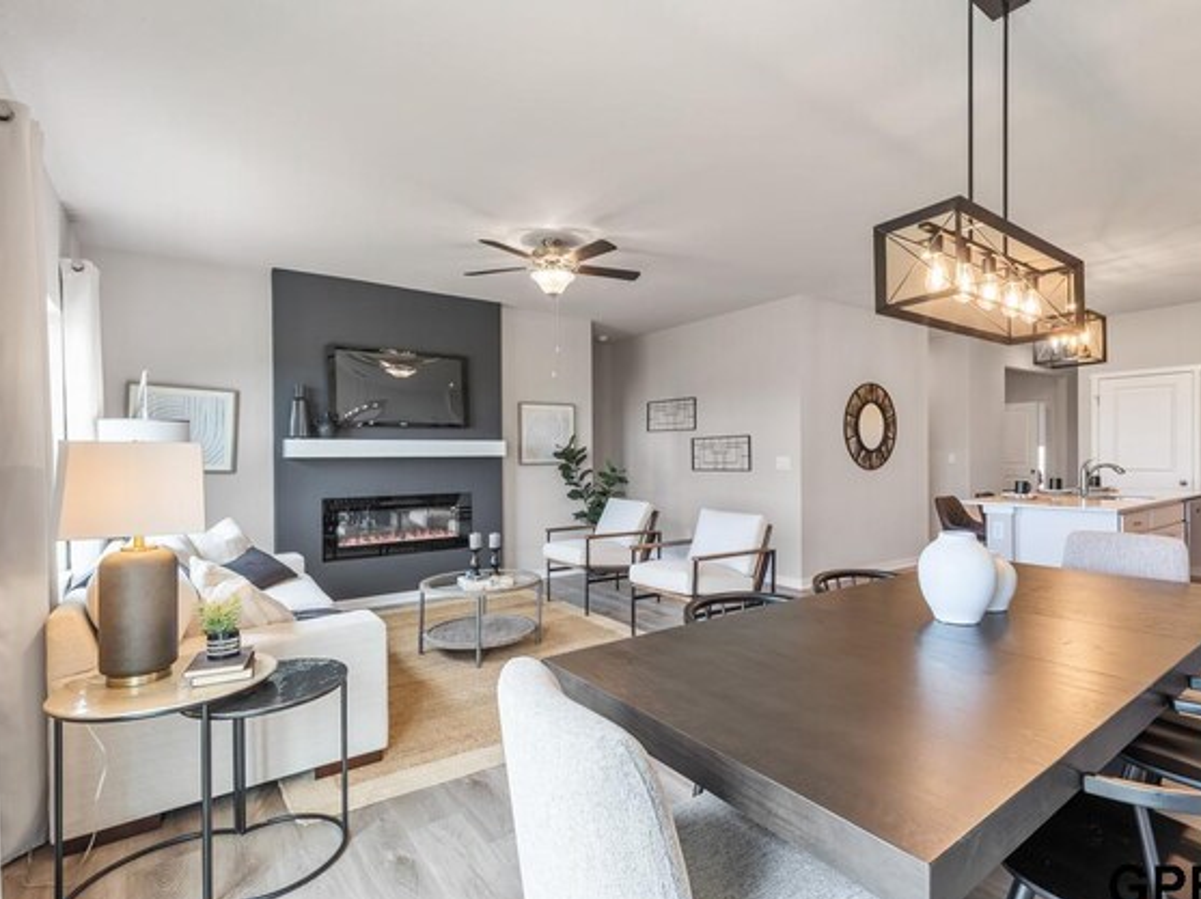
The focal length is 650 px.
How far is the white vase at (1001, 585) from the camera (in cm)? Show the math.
Endpoints: (998, 554), (998, 613)
Real span ≈ 17.4 cm
Span in the image = 613 - 554 = 59 px
Depth = focal length × real span / span in the image = 650 × 17.4 / 59 = 191.7 cm
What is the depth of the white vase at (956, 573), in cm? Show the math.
Endpoints: (956, 531), (956, 625)
Real span ≈ 25.8 cm
Span in the image = 625 - 531 = 94 px
Depth = focal length × real span / span in the image = 650 × 25.8 / 94 = 178.4 cm
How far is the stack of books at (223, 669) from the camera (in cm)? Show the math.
Endpoints: (184, 671), (255, 663)
Real span ≈ 20.0 cm
Span in the image = √((255 - 184)² + (671 - 663)²) = 71 px
Depth = focal length × real span / span in the image = 650 × 20.0 / 71 = 183.1 cm
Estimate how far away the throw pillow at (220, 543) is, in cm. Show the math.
Endpoints: (197, 554), (243, 530)
Real span ≈ 30.4 cm
Span in the image = √((243 - 197)² + (554 - 530)²) = 52 px
Depth = focal length × real span / span in the image = 650 × 30.4 / 52 = 380.0 cm
